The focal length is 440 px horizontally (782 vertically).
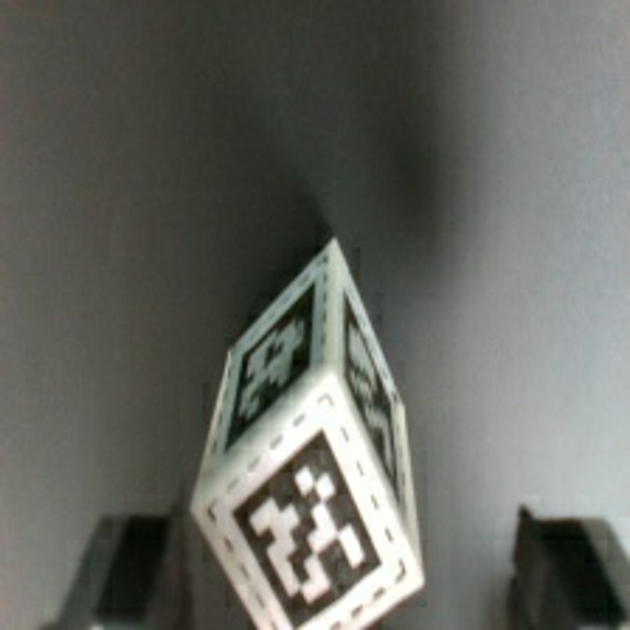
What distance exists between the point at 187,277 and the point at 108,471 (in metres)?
0.041

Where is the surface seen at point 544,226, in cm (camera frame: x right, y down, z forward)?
(4.7, -1.0, 9.4)

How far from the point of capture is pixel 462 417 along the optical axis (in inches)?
4.21

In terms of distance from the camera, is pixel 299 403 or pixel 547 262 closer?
pixel 299 403

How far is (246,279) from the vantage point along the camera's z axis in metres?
0.100

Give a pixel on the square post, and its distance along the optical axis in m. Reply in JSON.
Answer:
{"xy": [305, 451], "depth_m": 0.075}

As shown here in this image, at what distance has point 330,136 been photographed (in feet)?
0.298

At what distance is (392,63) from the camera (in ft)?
0.284

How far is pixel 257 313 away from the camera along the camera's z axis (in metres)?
0.102

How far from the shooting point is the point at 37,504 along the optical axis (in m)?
0.121

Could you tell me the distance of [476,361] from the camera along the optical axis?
103 mm

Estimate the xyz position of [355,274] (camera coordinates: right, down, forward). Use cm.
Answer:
(0.8, -0.4, 9.9)

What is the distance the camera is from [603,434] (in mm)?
106

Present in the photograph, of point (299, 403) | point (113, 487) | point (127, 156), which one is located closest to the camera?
point (299, 403)

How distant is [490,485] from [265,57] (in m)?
0.079

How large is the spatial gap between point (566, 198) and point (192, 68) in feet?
0.254
